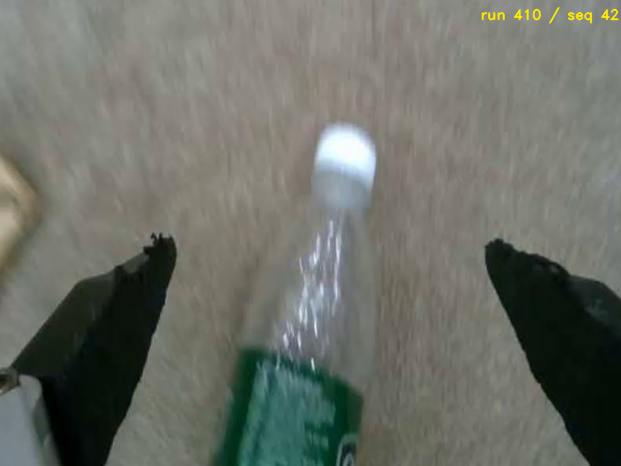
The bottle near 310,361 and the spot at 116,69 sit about 0.187 metres from each other.
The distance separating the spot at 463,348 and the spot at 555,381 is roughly 0.122 metres.
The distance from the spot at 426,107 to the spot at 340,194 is 0.098 metres.
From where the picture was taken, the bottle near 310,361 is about 0.149 metres away.
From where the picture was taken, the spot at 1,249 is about 0.199 metres away.
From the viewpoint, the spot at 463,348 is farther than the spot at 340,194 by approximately 0.031 metres.
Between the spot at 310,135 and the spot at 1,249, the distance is 0.177 metres.
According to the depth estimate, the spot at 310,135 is 0.234 metres from the camera.
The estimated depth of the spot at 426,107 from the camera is 0.245 metres.
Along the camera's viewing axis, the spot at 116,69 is 0.236 metres out.
